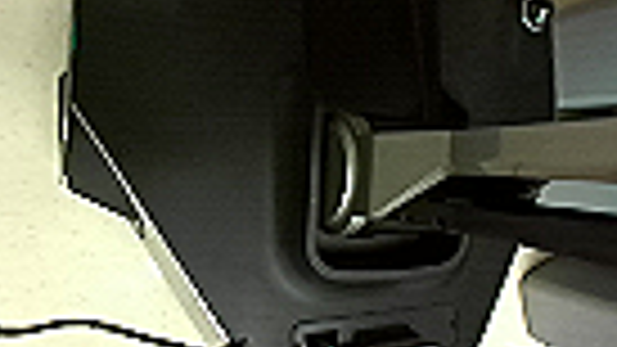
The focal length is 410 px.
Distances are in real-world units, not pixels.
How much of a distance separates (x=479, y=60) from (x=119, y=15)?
17.91 inches

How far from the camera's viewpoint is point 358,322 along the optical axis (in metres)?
0.455

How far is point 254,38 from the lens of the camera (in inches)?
17.26

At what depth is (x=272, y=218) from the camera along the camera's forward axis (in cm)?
42.0

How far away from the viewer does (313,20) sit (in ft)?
1.671

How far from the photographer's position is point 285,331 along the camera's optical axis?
42.2 cm

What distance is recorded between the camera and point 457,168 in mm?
290

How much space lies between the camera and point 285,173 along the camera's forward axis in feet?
1.388

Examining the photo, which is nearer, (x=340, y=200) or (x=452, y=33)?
(x=340, y=200)

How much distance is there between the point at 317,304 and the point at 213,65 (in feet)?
0.892

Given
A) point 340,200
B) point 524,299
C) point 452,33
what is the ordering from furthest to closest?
point 524,299 → point 452,33 → point 340,200

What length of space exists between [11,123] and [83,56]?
1.121ft

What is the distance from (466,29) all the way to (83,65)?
474mm

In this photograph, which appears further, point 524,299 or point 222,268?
point 524,299

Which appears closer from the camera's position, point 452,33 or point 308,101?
point 308,101

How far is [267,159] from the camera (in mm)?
426

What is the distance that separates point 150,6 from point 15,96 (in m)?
0.360

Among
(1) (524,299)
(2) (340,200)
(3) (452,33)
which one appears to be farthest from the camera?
(1) (524,299)

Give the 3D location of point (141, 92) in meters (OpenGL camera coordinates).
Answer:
(-0.161, 0.078, -0.399)

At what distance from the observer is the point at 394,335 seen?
47.5cm

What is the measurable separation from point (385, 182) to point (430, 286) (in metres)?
0.220

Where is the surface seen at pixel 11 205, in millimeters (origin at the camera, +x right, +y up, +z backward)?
(-456, -49, -628)

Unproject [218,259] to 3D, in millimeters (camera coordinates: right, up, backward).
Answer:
(-89, -85, -402)
